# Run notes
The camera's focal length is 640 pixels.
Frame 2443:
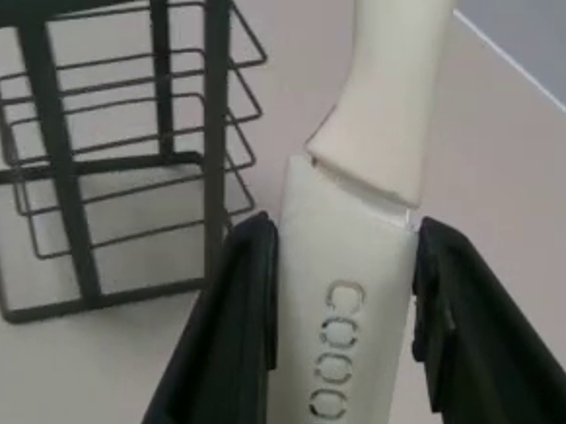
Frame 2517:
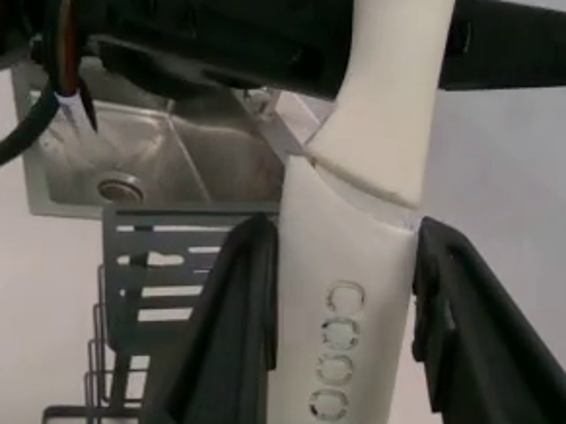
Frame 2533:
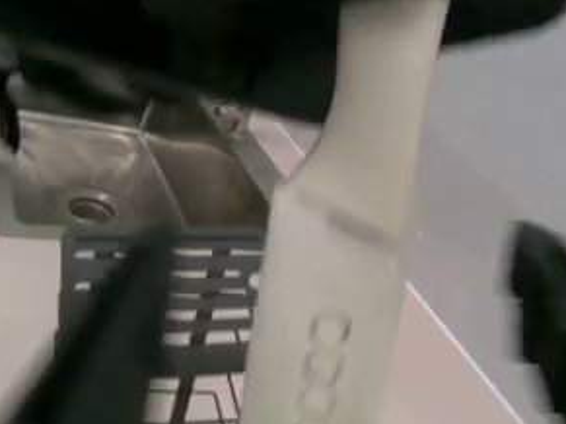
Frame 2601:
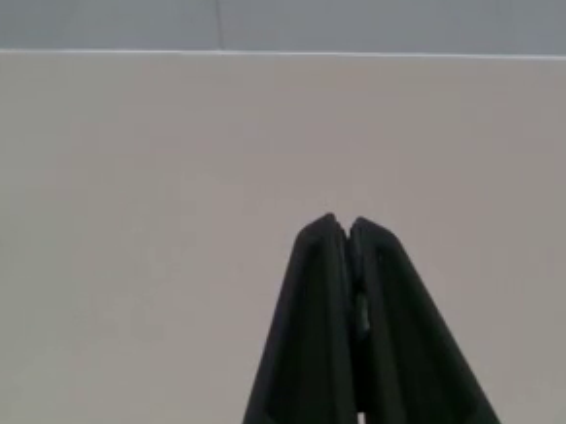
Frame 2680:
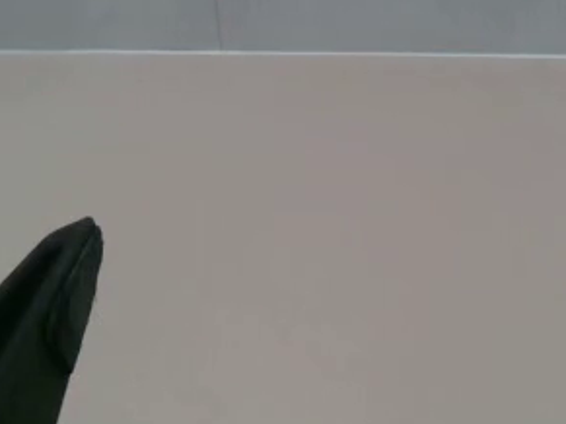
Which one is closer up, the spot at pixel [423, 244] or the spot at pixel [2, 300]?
The spot at pixel [2, 300].
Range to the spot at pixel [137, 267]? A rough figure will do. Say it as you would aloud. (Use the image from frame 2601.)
Forty-three centimetres.
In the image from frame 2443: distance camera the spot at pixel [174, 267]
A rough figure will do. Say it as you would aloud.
Thirty-seven centimetres.
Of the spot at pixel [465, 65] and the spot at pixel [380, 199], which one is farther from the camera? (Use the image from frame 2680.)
The spot at pixel [465, 65].
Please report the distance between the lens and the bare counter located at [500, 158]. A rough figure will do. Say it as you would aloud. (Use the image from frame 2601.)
Fifty-one centimetres.
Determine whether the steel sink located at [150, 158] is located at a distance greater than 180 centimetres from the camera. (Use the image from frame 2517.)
No.
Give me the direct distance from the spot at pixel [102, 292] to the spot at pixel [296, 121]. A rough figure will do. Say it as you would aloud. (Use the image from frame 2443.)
Twenty centimetres.
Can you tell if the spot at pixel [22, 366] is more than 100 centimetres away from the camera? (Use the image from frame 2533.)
No.
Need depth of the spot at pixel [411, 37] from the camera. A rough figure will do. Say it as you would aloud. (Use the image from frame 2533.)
Ten centimetres.
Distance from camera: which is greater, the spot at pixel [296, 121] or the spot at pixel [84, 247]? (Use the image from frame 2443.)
The spot at pixel [296, 121].
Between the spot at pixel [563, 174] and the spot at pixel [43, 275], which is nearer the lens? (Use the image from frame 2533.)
The spot at pixel [43, 275].
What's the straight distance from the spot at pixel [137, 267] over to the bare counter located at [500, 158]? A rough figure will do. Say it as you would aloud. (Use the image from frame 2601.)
Thirty centimetres.
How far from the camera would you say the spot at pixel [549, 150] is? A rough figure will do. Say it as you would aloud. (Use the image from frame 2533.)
Seventy centimetres.
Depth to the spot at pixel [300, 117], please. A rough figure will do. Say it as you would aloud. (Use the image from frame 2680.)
Fifty-seven centimetres.
